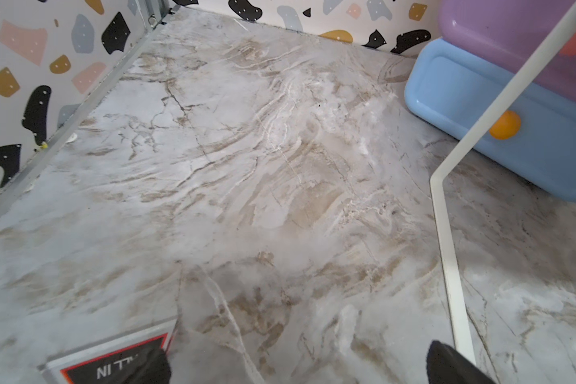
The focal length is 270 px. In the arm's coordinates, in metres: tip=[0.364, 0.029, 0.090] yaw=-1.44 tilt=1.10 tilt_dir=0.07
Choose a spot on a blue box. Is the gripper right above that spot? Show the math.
Blue box: at (534, 135)
Where the gripper would land: (280, 381)
Error right in the image: about 0.214 m
Error up in the image: about 0.173 m
Image right, in the arm's axes = (cos(yaw), sin(yaw)) = (cos(-1.44), sin(-1.44)) = (0.130, -0.991)
Image up, in the arm's axes = (-sin(yaw), cos(yaw)) = (0.991, 0.130)
Move = error right * image right + error up * image up = 0.214 * (0.130, -0.991) + 0.173 * (0.991, 0.130) = (0.199, -0.190) m
Goal = tip + move = (0.364, 0.029) + (0.199, -0.190) = (0.563, -0.161) m
Length of the move = sqrt(0.199^2 + (-0.190)^2) = 0.275 m
Lined up (within 0.02 m)? 0.275 >= 0.02, so no
